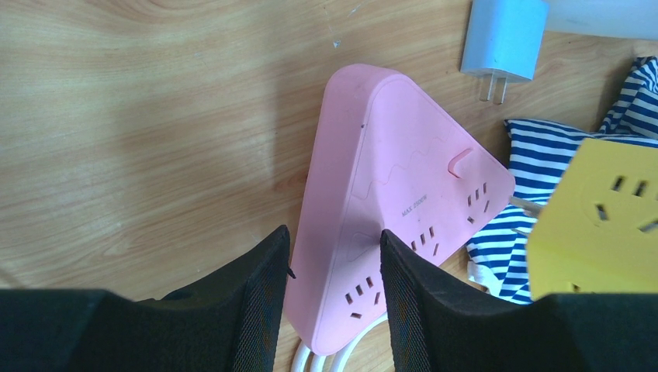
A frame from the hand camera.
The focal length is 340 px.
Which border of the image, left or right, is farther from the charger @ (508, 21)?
Left

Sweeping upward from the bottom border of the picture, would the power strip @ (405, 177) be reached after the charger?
No

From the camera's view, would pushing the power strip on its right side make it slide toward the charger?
No

